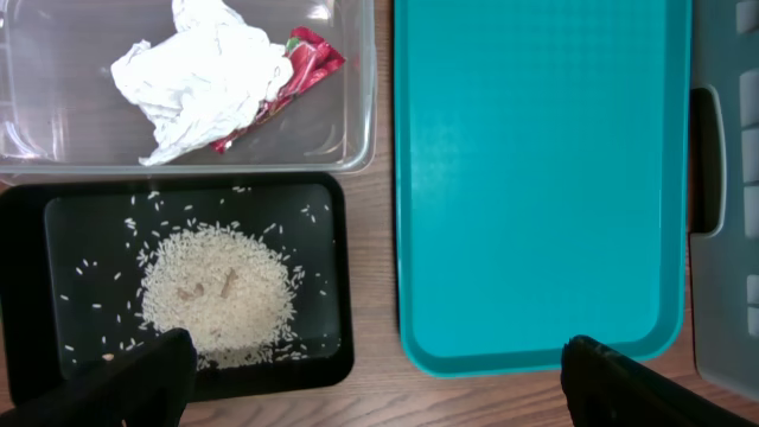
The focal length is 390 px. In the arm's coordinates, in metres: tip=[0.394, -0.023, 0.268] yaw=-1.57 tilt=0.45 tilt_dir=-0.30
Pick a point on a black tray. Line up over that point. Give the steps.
Black tray: at (62, 218)
Going straight down, the gripper lands at: (338, 241)
Gap right in the picture ≈ -0.239 m
Gap up in the picture ≈ 0.020 m
Picture right, in the arm's axes = (cos(yaw), sin(yaw)) = (cos(-1.57), sin(-1.57)) = (0.001, -1.000)
Picture up, in the arm's axes = (-sin(yaw), cos(yaw)) = (1.000, 0.001)
Move = gap right × picture right + gap up × picture up = -0.239 × (0.001, -1.000) + 0.020 × (1.000, 0.001) = (0.020, 0.239) m
Goal = tip + move = (0.394, -0.023) + (0.020, 0.239) = (0.414, 0.216) m
Length of the move = √(0.020² + 0.239²) = 0.240 m
Lined up before moving (within 0.02 m)? 0.240 ≥ 0.02, so no
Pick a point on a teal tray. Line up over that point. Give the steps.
Teal tray: at (541, 83)
Going straight down, the gripper lands at: (338, 241)
Gap right in the picture ≈ 0.199 m
Gap up in the picture ≈ 0.157 m
Picture right, in the arm's axes = (cos(yaw), sin(yaw)) = (cos(-1.57), sin(-1.57)) = (0.001, -1.000)
Picture up, in the arm's axes = (-sin(yaw), cos(yaw)) = (1.000, 0.001)
Move = gap right × picture right + gap up × picture up = 0.199 × (0.001, -1.000) + 0.157 × (1.000, 0.001) = (0.157, -0.199) m
Goal = tip + move = (0.394, -0.023) + (0.157, -0.199) = (0.551, -0.222) m
Length of the move = √(0.157² + (-0.199)²) = 0.253 m
Lined up before moving (within 0.02 m)? 0.253 ≥ 0.02, so no
